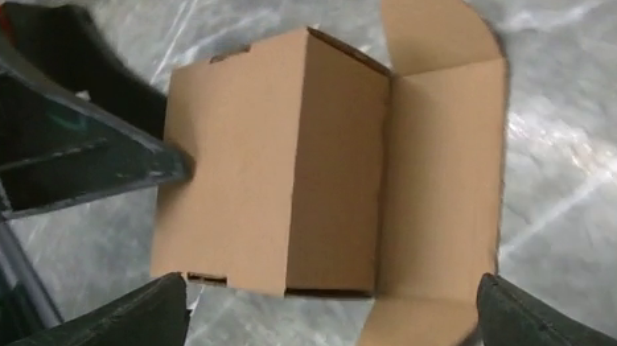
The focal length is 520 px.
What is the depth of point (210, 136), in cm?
24.5
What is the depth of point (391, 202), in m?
0.25
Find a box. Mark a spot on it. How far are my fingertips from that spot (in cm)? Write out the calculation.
Where the fingertips would meet: pixel (330, 286), depth ≈ 14.9 cm
Box: pixel (346, 177), depth ≈ 23.1 cm
Forward = object depth − fingertip depth = 23.1 − 14.9 = 8.2 cm
Right of the fingertips ≈ 0.4 cm
Down from the fingertips ≈ -3.8 cm
Total distance = √(forward² + right² + down²) = √(8.2² + 0.4² + (-3.8)²) = 9.0 cm
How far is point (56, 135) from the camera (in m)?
0.24
